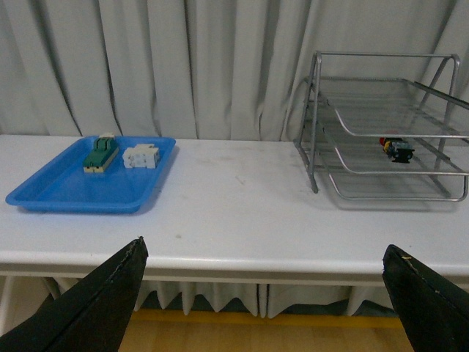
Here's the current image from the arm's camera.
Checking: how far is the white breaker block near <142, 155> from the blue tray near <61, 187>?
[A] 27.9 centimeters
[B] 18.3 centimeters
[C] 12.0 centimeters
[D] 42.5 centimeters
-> B
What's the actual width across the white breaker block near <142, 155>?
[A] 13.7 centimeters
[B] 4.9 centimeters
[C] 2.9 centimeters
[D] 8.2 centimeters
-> D
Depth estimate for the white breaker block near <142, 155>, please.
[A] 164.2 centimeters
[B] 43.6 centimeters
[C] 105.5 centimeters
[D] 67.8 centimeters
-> D
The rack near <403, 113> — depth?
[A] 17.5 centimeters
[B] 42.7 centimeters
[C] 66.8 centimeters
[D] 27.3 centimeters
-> C
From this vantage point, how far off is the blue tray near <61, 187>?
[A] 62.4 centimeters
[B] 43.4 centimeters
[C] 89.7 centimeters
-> A
